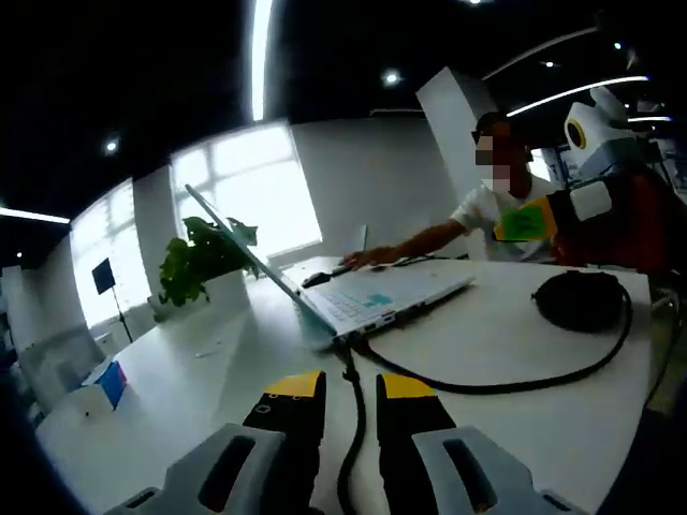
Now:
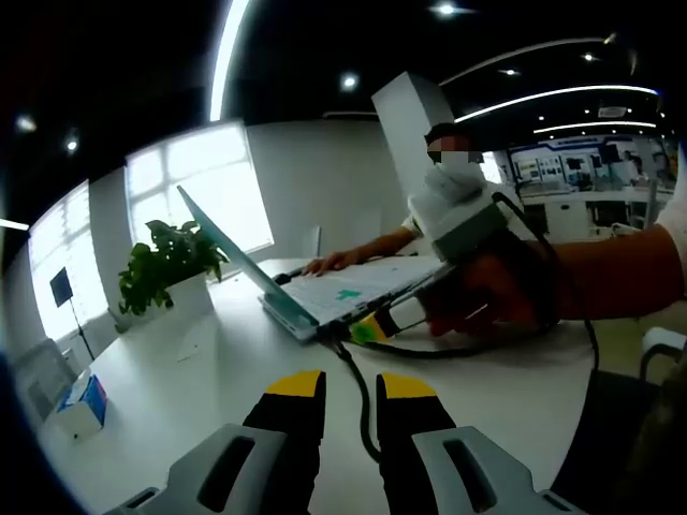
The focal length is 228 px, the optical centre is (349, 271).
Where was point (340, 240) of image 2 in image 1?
[387, 239]
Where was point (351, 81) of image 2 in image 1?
[393, 77]
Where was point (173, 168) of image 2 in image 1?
[219, 167]
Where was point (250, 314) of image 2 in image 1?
[283, 314]
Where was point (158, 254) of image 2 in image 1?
[194, 249]
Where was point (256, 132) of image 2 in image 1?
[301, 131]
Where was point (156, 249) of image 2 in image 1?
[193, 244]
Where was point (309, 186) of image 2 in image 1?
[358, 184]
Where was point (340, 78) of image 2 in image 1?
[382, 75]
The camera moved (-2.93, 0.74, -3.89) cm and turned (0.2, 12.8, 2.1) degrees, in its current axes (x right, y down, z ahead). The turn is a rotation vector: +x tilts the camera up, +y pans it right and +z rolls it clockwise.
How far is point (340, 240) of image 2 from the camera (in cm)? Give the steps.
In image 1: (387, 239)
Lens distortion: small
With the camera's turn undone = (387, 239) rotated by (-0.2, -12.8, -2.1) degrees = (335, 240)
Shift in x = 335 − 340 = -5 px, too small to triangulate
Depth by eye ≈ 308.2 cm
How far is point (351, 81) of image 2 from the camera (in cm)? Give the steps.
In image 1: (393, 77)
Lens distortion: too large to triangulate
Depth by eye ≈ 207.1 cm
